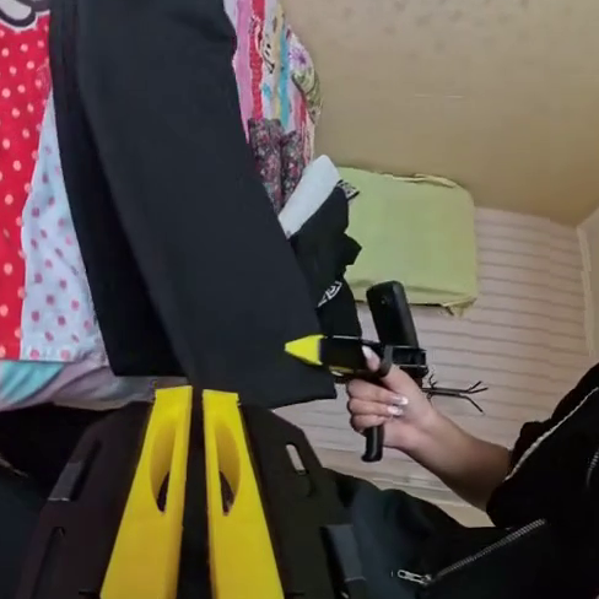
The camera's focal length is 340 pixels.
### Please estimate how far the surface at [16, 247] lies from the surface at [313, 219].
0.863 m

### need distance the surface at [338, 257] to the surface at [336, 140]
2.205 m

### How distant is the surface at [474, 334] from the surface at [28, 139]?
3.874 m

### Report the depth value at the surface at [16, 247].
0.263 m

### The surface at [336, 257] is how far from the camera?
1.152 m

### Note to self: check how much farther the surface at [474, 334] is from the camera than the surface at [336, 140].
0.534 m

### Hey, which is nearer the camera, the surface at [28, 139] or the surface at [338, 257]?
the surface at [28, 139]

